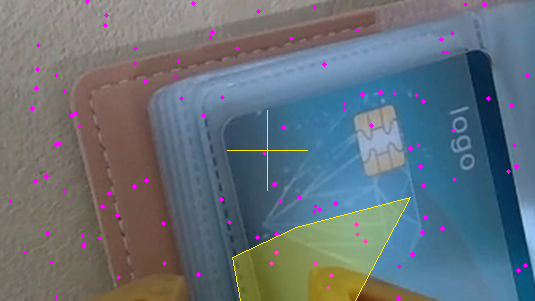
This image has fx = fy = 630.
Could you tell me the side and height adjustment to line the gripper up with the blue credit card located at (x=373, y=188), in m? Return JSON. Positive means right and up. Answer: {"right_m": 0.023, "up_m": 0.006}
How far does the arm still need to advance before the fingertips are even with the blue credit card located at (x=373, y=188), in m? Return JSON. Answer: {"estimate_m": 0.019}
